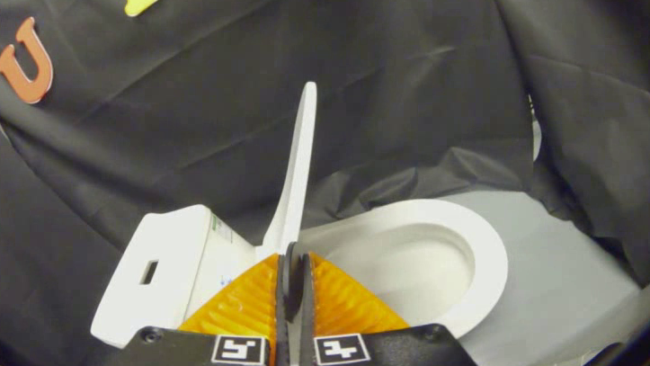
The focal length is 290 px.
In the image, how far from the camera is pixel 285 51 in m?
0.619

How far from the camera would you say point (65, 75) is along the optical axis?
0.529 m

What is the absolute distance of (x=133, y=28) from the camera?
0.512 meters

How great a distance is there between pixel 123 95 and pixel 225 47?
1.091 feet

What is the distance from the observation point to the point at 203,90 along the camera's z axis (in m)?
0.648

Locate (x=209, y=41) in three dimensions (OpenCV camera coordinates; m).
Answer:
(-0.276, -0.383, 0.575)

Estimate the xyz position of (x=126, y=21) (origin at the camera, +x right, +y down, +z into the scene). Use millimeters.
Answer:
(-506, -458, 492)

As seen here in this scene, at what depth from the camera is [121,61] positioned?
22.01 inches

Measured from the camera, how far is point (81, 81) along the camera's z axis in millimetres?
559

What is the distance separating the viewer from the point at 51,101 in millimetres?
565

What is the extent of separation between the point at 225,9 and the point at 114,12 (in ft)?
1.051

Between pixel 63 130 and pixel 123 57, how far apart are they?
1.264ft

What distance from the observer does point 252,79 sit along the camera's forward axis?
651 mm
